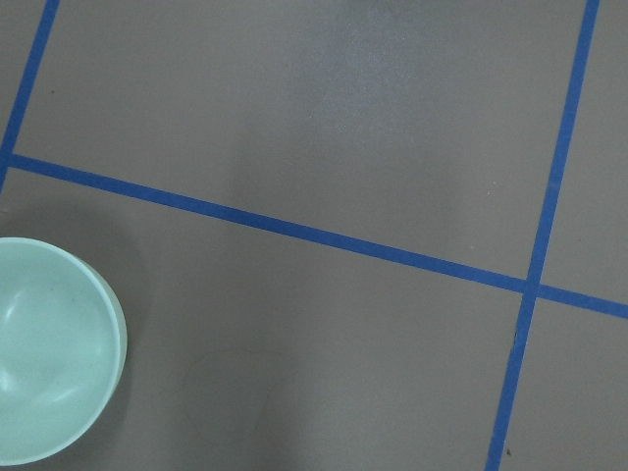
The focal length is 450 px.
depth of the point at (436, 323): 0.330 m.
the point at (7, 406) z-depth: 0.306 m.
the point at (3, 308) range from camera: 0.315 m.
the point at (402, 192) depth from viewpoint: 0.335 m.
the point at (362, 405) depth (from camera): 0.326 m.
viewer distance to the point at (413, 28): 0.343 m.
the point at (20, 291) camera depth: 0.316 m.
